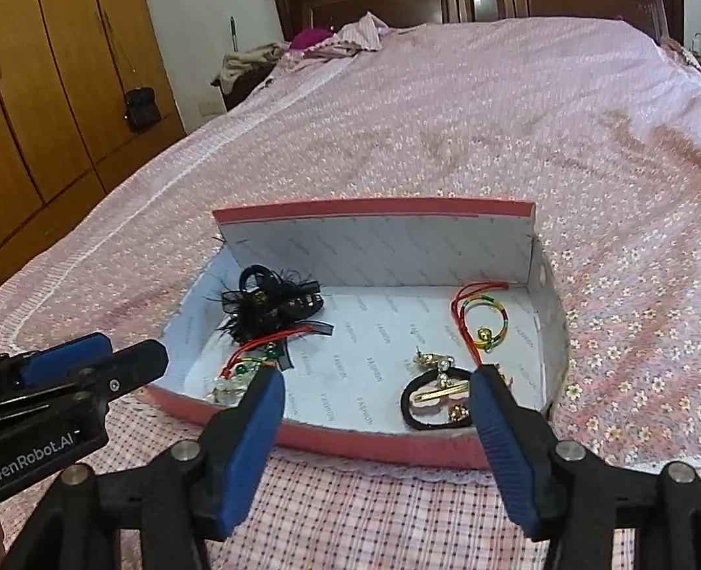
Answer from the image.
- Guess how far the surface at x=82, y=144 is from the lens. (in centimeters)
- 165.2 cm
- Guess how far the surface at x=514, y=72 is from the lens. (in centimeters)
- 85.0 cm
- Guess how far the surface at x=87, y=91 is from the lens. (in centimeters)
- 159.5 cm
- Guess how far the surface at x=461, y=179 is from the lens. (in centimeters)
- 45.4 cm
